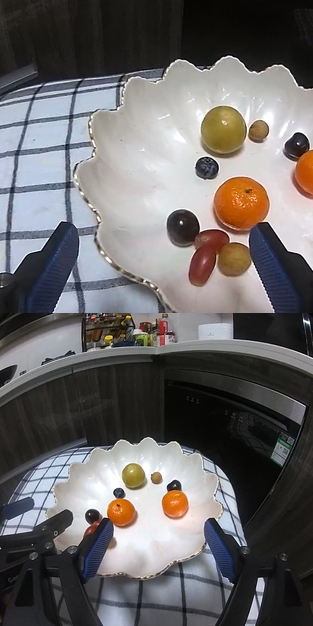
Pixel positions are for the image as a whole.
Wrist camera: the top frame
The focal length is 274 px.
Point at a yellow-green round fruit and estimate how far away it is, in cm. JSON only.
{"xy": [224, 130], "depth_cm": 26.5}
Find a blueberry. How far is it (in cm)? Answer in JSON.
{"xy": [206, 168], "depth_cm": 26.0}
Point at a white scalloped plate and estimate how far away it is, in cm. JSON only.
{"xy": [149, 127], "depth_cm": 28.3}
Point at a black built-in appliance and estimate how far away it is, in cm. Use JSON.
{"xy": [301, 21], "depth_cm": 43.8}
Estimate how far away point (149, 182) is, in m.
0.258
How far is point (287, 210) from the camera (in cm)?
23.9
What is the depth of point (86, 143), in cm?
30.4
